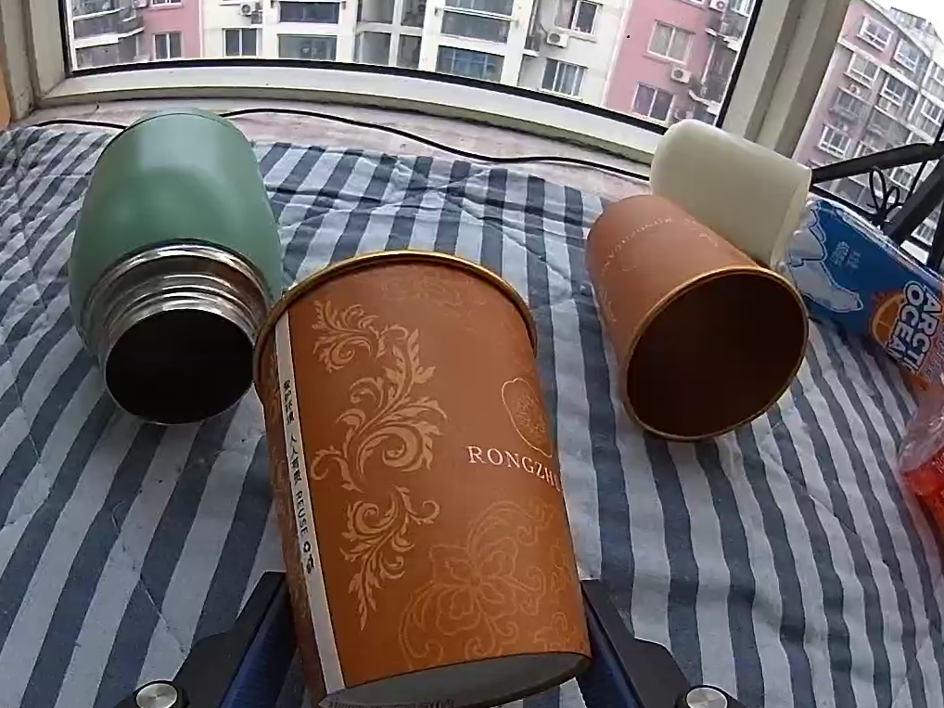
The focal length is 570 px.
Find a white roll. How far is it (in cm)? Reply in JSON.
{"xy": [735, 185], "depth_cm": 29.6}
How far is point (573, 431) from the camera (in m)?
0.194
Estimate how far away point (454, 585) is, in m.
0.087
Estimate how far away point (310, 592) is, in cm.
9.5
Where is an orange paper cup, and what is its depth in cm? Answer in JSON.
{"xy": [427, 540], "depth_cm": 9.0}
